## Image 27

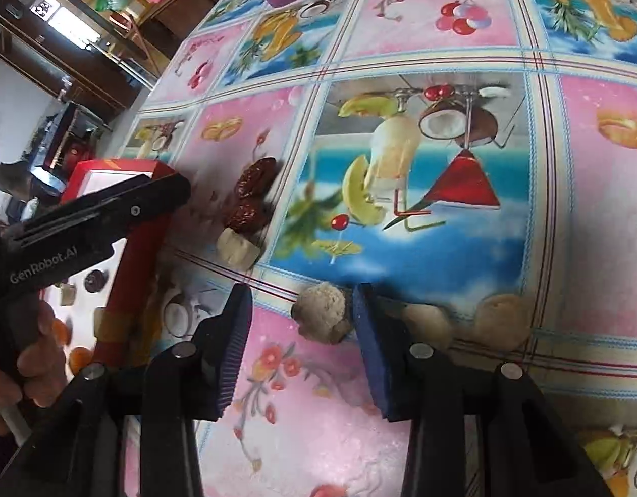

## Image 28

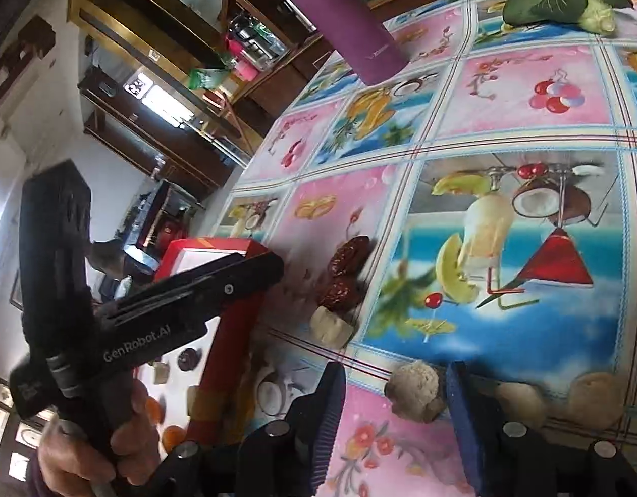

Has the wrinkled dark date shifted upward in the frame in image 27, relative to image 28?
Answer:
yes
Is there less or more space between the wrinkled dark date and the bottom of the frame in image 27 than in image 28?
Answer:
more
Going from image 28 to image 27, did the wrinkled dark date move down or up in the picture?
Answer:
up
